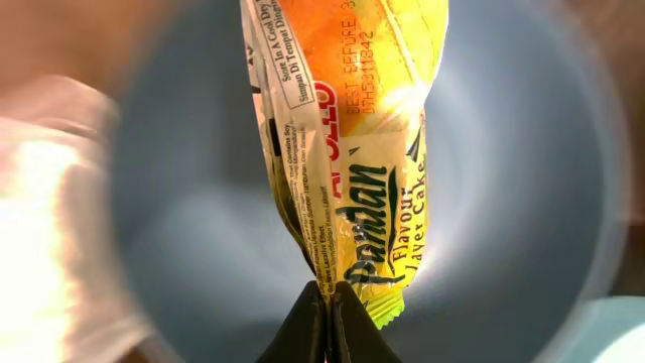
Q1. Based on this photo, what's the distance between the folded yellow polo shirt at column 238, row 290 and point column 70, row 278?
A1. Not in view

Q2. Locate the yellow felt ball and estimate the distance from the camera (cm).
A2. Yellow felt ball not visible

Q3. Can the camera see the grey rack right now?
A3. No

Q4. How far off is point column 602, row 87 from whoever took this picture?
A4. Approximately 17.2 centimetres

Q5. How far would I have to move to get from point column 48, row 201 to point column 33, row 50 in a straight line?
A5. Approximately 8.8 centimetres

